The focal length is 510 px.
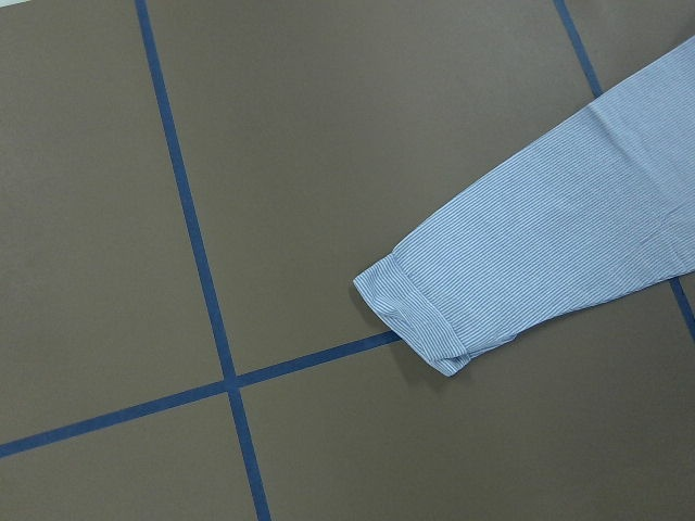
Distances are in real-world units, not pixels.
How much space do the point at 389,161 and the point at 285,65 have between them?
134 mm

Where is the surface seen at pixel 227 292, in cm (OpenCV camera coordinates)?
(-10.3, 2.5, 43.1)

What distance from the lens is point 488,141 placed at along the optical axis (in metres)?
0.470

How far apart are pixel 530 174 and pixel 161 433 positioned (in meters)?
0.391

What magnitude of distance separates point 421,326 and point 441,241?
0.079 metres

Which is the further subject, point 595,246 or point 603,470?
point 595,246

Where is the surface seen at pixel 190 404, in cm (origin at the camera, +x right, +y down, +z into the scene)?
(-12.8, 11.5, 41.2)

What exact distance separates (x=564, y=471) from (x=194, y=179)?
40.1 cm

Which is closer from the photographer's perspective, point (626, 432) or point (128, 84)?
point (626, 432)

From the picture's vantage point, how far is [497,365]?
1.415 ft

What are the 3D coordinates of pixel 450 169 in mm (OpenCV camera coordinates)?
(93, -86, 462)

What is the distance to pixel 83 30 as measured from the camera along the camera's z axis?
47.0cm

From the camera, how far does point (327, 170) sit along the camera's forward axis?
456 mm

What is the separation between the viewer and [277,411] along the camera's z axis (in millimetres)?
415

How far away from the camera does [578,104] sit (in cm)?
48.2

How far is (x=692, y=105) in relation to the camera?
487 mm

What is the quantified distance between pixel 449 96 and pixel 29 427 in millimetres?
460

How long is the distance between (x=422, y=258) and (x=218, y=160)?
20.2cm

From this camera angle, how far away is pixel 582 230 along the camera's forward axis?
45.7 cm

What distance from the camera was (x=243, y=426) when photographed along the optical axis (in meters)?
0.411
